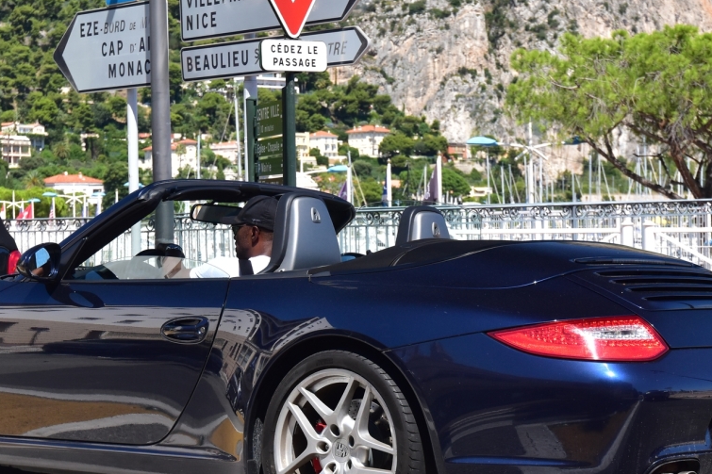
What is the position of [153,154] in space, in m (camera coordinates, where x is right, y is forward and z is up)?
(-1.57, 11.22, 0.64)

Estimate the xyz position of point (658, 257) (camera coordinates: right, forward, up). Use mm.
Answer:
(1095, 5275, -76)

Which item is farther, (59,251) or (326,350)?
(59,251)

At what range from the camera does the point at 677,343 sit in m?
4.63

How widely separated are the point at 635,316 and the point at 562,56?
64881mm

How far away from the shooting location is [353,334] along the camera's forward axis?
4845 millimetres

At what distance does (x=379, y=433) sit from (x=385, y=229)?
8.22 metres

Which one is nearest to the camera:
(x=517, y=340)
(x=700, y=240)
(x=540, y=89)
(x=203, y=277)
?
(x=517, y=340)

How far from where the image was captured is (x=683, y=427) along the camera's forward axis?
4534mm

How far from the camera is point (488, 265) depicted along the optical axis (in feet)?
16.0

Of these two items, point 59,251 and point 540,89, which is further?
point 540,89

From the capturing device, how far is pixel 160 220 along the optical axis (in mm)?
10001

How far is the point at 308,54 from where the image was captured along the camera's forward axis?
831 cm

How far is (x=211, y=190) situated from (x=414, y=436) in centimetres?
170

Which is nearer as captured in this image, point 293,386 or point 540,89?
point 293,386

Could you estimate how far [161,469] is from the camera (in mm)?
5311

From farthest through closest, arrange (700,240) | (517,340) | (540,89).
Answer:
1. (540,89)
2. (700,240)
3. (517,340)

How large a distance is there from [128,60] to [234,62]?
2.40 m

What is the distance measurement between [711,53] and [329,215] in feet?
190

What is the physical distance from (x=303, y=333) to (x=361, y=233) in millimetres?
7578

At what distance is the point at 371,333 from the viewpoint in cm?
481

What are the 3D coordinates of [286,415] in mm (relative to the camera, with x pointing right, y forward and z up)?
(-242, 5006, -618)

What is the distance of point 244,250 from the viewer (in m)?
5.81
